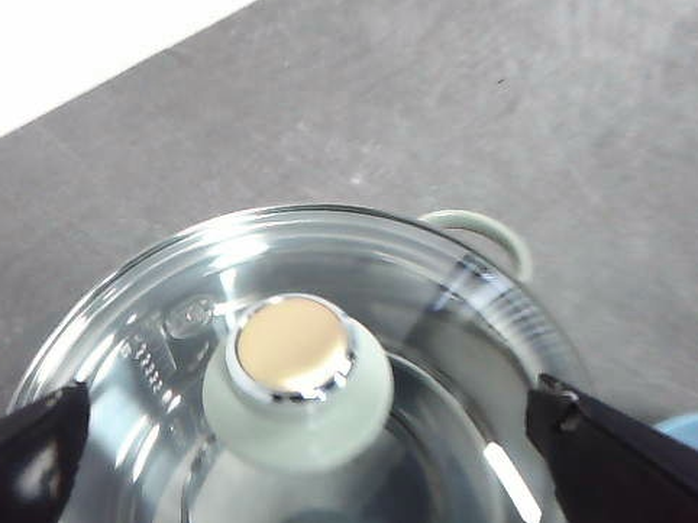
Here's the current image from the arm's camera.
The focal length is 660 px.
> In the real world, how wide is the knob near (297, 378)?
6.3 cm
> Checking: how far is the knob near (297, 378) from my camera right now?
22.3 cm
